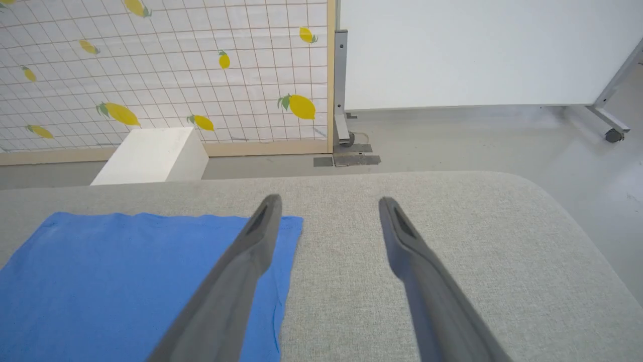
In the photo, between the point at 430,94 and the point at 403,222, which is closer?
the point at 403,222

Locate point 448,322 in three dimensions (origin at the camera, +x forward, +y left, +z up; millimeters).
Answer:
(59, -30, -34)

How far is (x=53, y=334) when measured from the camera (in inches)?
8.69

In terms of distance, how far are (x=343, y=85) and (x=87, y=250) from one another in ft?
2.792

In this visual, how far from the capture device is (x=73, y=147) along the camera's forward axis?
888 millimetres

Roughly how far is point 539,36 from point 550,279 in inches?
39.00

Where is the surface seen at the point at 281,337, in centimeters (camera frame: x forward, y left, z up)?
(22.2, 3.7, -14.2)

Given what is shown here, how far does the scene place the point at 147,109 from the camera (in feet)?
2.584

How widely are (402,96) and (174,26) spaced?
31.52 inches

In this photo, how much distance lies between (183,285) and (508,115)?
1324 mm

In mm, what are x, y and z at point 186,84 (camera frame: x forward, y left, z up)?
(734, 404, 284)

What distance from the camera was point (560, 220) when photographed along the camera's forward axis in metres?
0.318

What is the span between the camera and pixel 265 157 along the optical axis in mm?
949

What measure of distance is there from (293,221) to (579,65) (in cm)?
130.0

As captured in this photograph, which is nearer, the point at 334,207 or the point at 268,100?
the point at 334,207

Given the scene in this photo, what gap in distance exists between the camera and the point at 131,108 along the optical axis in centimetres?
78.3

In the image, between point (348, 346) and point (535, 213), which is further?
point (535, 213)

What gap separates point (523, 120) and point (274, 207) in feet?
4.367

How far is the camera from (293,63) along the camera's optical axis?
27.49 inches

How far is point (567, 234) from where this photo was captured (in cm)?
30.4

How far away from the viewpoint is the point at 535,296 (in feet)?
0.818

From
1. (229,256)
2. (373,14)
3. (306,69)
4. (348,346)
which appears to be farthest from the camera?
(373,14)

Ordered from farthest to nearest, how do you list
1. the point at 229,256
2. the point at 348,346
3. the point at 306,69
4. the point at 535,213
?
the point at 306,69
the point at 535,213
the point at 348,346
the point at 229,256
